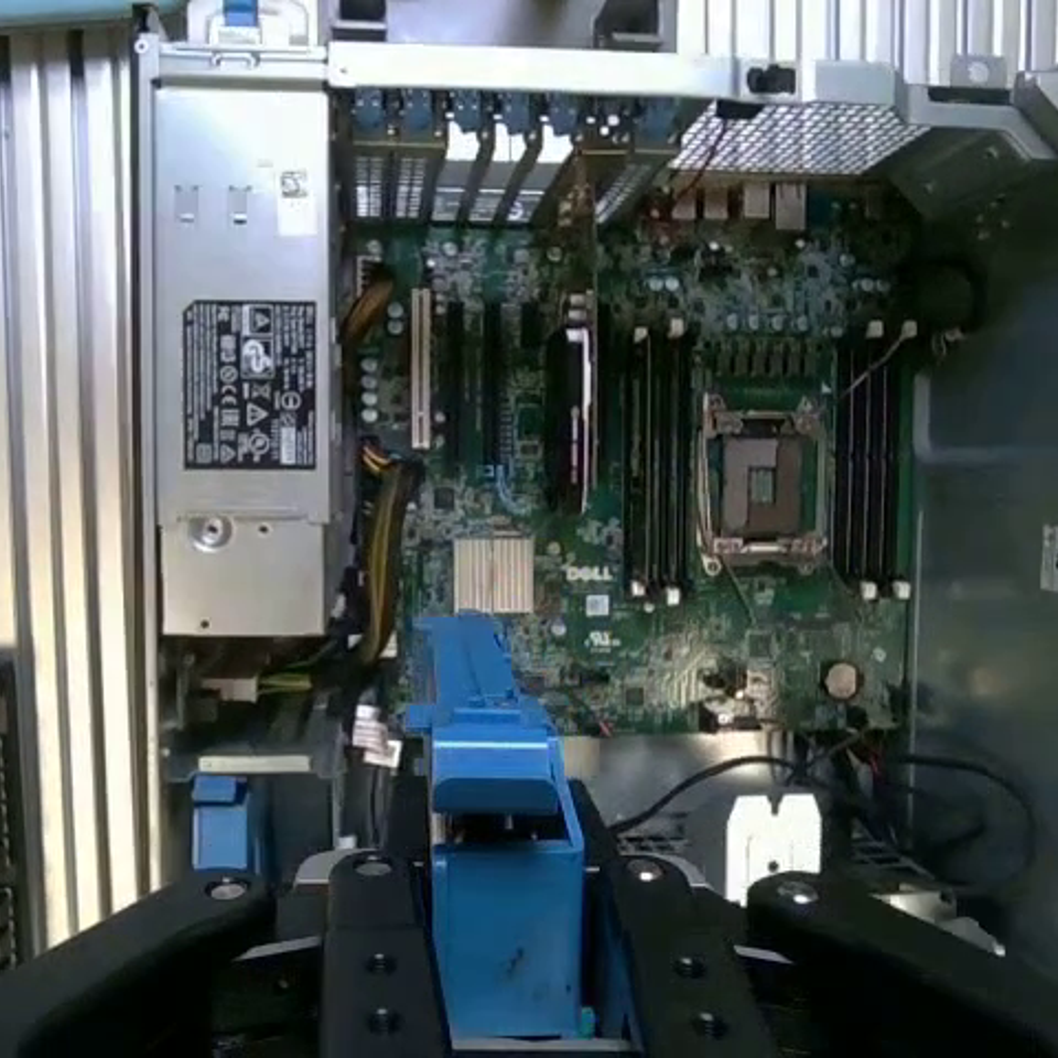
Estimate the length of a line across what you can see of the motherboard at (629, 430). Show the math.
True size ≈ 29.0 cm
Endpoints: (629, 223), (629, 732)
Size in pixels = 732 - 223 = 509 px
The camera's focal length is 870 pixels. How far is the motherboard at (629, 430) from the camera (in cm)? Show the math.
Depth = focal length · true size / size in pixels = 870 · 29.0 / 509 = 49.6 cm
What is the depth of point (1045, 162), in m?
0.365
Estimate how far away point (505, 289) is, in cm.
48.6
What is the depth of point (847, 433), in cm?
49.9
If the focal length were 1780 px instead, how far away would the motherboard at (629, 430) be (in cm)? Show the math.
Depth = focal length · true size / size in pixels = 1780 · 29.0 / 509 = 101.4 cm
